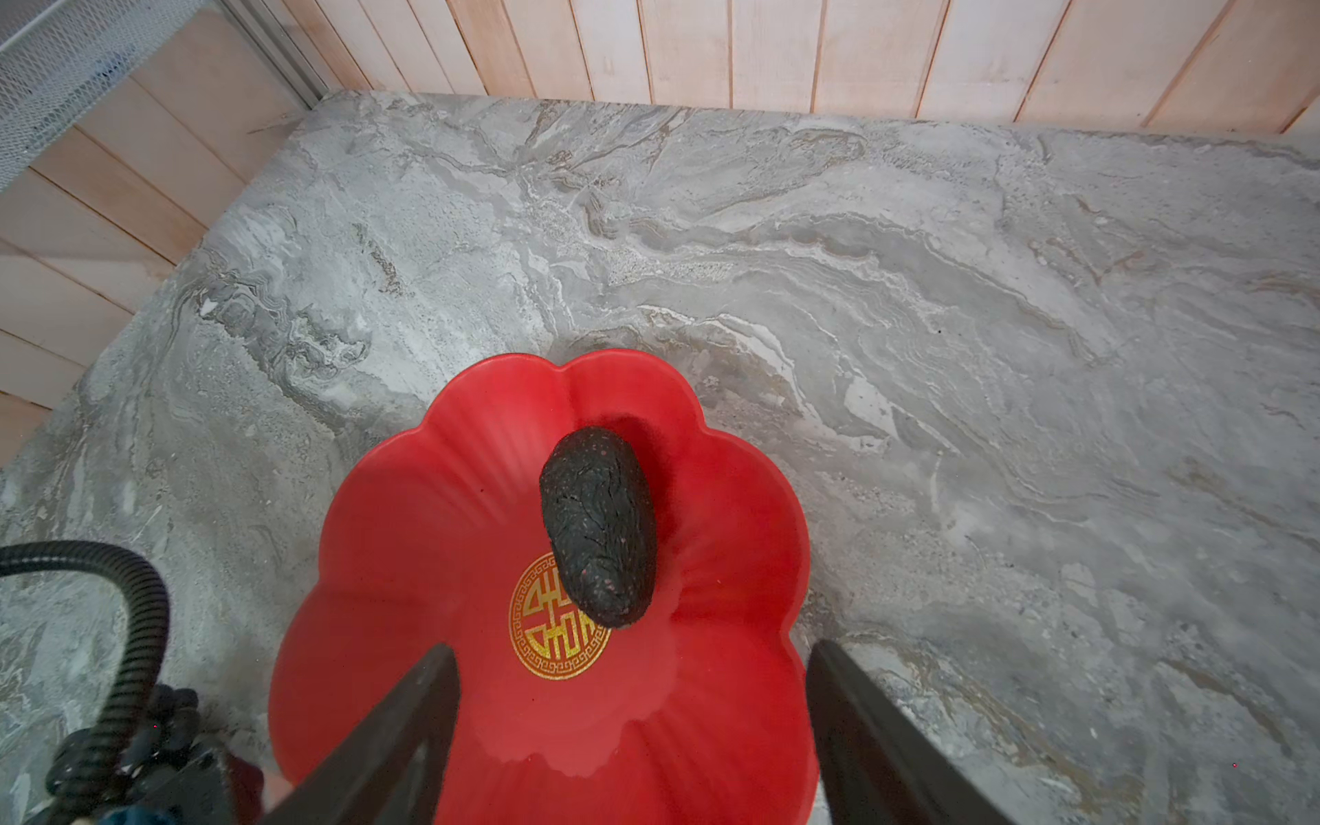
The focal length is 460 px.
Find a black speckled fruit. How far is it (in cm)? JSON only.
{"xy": [598, 511], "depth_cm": 21.1}
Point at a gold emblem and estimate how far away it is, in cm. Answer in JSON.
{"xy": [557, 637], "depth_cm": 24.3}
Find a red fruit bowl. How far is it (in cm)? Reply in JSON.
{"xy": [643, 723], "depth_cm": 21.7}
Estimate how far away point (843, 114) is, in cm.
37.8
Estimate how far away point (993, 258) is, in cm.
27.3
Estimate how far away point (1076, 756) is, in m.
0.180
